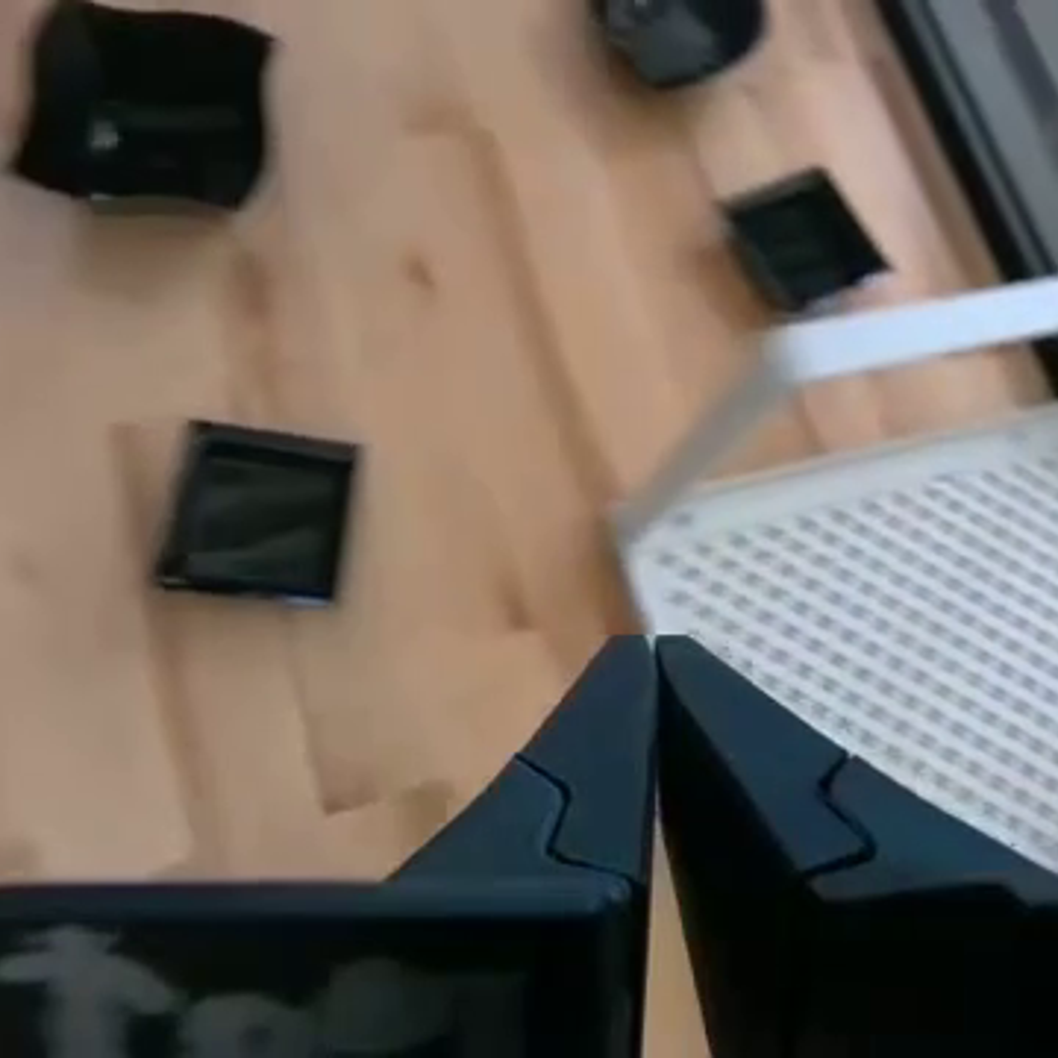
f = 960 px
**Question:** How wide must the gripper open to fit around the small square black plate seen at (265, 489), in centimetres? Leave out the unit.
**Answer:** 5.9

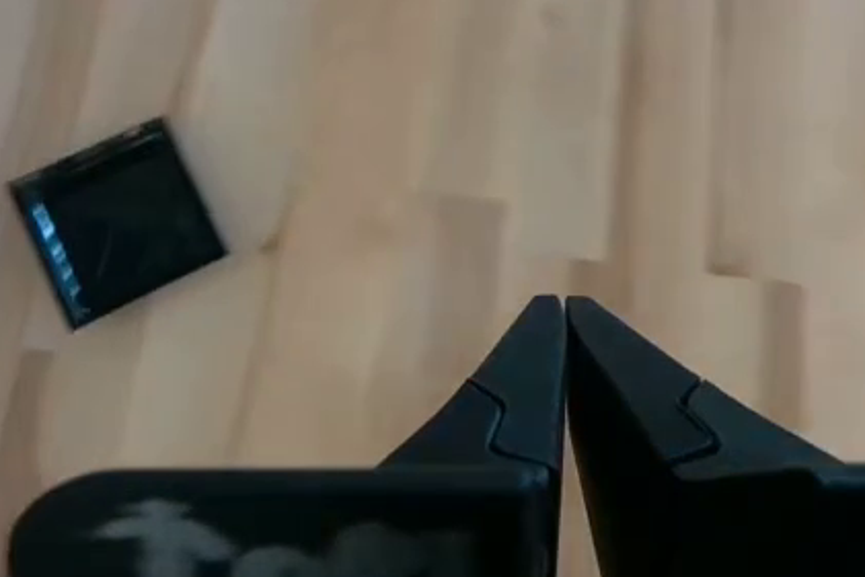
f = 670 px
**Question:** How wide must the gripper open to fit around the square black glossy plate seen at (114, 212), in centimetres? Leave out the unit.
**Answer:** 6.1

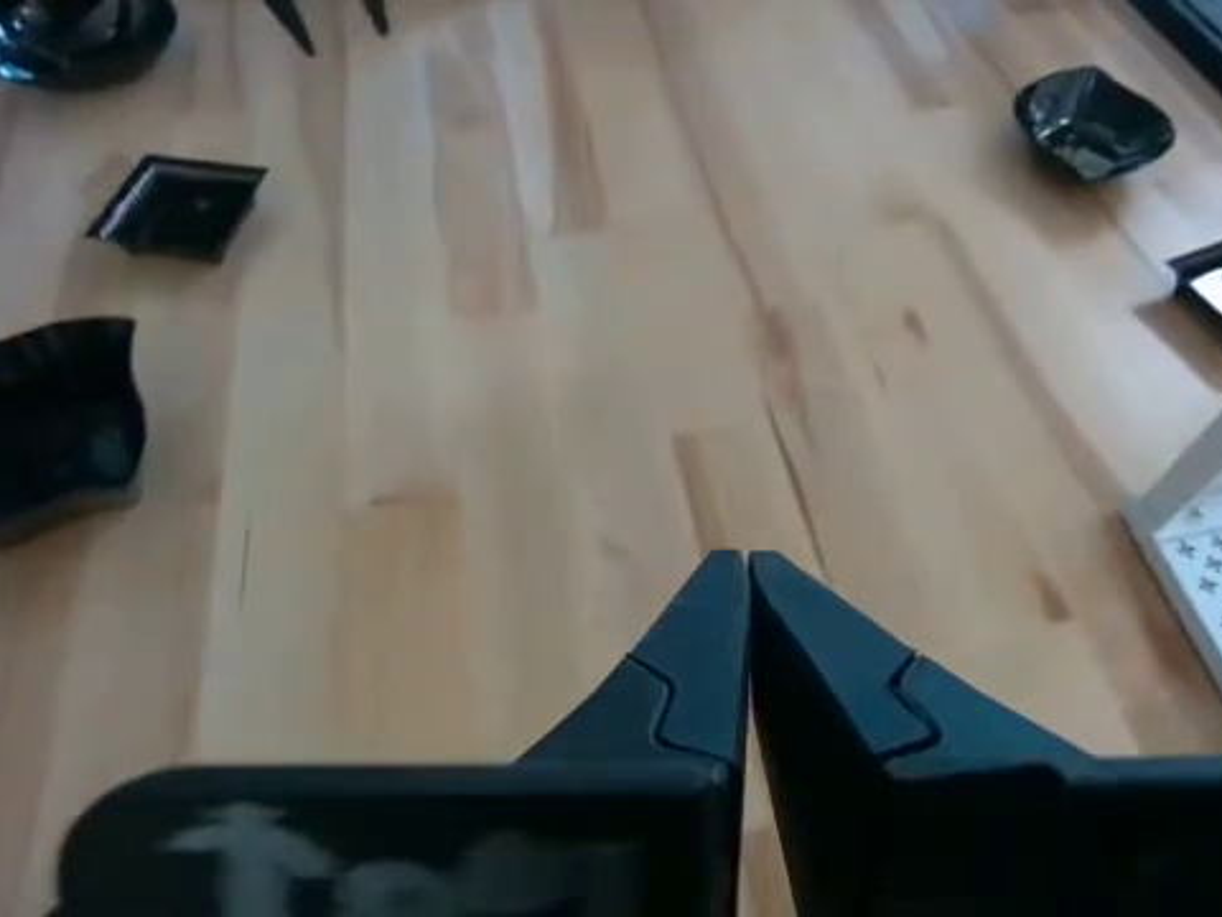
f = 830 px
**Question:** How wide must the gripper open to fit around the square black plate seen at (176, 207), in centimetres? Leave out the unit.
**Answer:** 6.6

